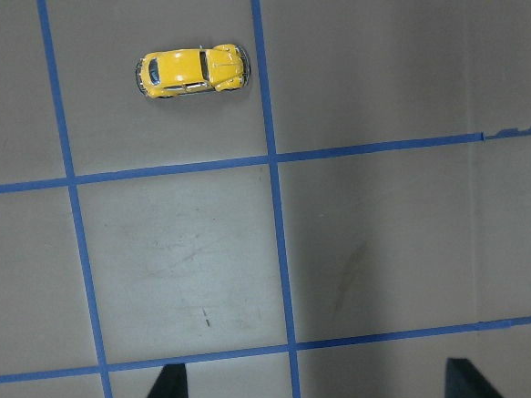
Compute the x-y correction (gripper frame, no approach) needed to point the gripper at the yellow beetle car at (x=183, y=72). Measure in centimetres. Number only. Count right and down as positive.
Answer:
-11.9, -18.2
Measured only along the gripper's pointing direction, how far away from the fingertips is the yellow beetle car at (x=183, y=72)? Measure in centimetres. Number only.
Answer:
31.7
